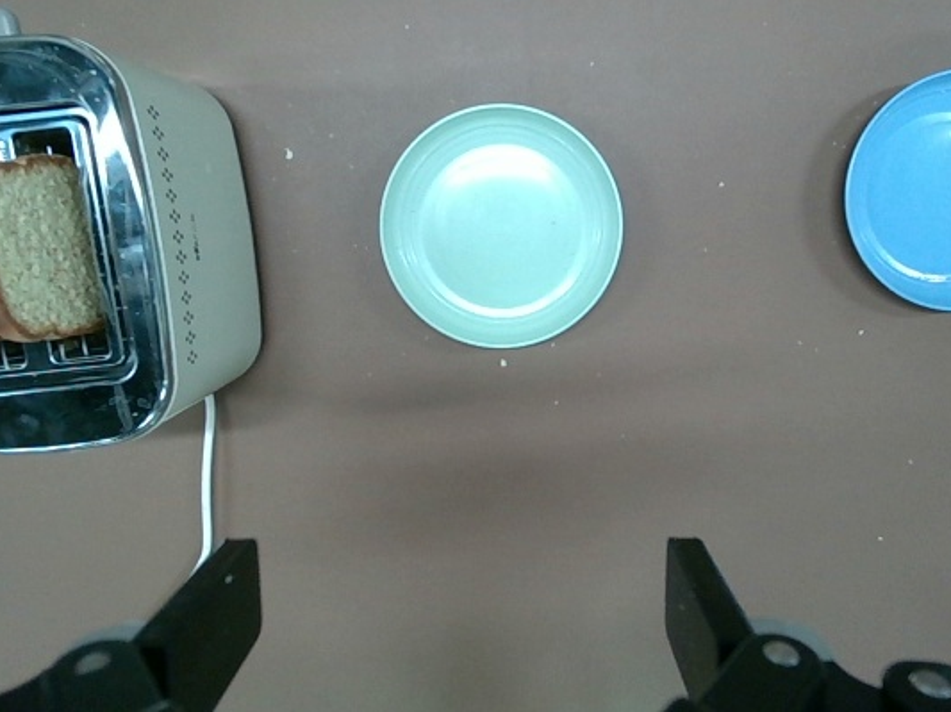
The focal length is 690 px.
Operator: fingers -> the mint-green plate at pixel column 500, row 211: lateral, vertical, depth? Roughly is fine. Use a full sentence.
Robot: The gripper-frame move from the fingertips to the mint-green plate is 0 centimeters right, 9 centimeters up and 43 centimeters forward.
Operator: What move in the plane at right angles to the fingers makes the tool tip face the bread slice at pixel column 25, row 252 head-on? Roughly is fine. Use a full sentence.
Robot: Relative to where the gripper currently aims, the bread slice at pixel column 25, row 252 lies 26 centimeters left and 6 centimeters up.
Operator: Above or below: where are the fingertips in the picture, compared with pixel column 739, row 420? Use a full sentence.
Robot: The fingertips appear below pixel column 739, row 420 in the picture.
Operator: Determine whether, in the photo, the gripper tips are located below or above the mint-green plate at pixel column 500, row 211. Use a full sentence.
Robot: The gripper tips appear below the mint-green plate at pixel column 500, row 211 in the photo.
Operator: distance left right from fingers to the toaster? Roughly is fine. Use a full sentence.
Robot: The left/right gap between the gripper fingers and the toaster measures 21 centimeters left.
